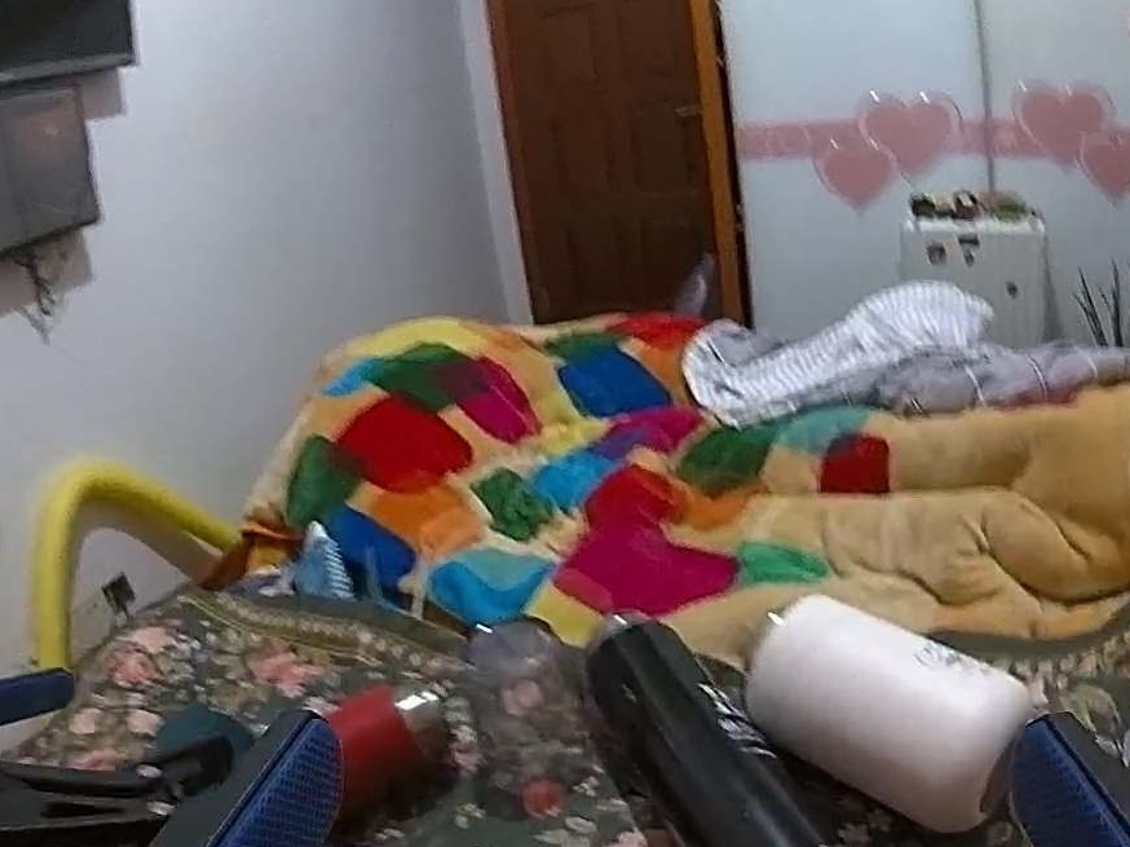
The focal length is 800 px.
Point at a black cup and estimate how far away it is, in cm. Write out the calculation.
Pixel: (715, 770)
Edges: (660, 812), (760, 738)
Span in pixels = sqrt((760 - 660)^2 + (812 - 738)^2) = 124 px
True span ≈ 5.9 cm
Distance = focal length * true span / span in pixels = 800 * 5.9 / 124 = 38.1 cm
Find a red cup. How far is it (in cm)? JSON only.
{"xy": [385, 737], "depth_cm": 41.1}
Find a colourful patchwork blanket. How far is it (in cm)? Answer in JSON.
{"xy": [696, 472], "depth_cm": 92.9}
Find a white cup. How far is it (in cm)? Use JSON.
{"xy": [890, 705], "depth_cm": 35.1}
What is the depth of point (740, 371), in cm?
114.0
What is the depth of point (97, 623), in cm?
127.3
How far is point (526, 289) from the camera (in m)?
3.089
